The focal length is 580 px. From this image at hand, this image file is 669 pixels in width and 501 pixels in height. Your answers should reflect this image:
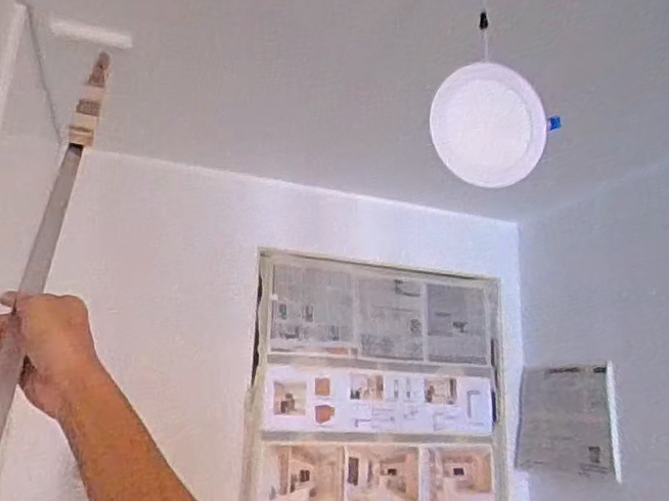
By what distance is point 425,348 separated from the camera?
221.8 cm

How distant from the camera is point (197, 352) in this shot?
1.967 meters

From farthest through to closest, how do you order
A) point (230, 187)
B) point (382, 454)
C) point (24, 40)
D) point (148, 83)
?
point (382, 454), point (230, 187), point (148, 83), point (24, 40)

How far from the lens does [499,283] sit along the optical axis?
2331 mm

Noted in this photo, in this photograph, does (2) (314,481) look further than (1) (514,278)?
No

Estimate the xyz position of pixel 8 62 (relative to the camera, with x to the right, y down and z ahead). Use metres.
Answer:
(-0.666, -0.384, 1.187)

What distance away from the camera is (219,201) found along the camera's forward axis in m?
1.915

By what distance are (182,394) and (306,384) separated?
16.54 inches

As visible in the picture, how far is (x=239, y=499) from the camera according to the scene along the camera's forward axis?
186.8 centimetres

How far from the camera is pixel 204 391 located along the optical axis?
195.5 cm

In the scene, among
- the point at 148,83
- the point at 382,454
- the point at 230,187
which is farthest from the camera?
the point at 382,454

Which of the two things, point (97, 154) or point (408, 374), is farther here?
point (408, 374)

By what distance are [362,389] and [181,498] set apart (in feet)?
5.821

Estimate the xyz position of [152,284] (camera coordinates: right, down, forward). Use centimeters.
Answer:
(-60.7, 11.5, 194.1)

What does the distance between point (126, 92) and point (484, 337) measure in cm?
158.2

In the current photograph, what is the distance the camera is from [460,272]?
2.225 metres

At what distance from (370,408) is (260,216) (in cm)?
80.7

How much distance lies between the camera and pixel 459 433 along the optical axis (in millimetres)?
2244

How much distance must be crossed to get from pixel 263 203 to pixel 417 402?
0.961 metres

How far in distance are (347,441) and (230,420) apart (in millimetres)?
428

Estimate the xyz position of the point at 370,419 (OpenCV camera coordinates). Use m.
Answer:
(0.132, 0.616, 2.112)

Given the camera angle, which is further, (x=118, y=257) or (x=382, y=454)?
(x=382, y=454)

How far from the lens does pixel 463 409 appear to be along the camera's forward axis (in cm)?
225.5
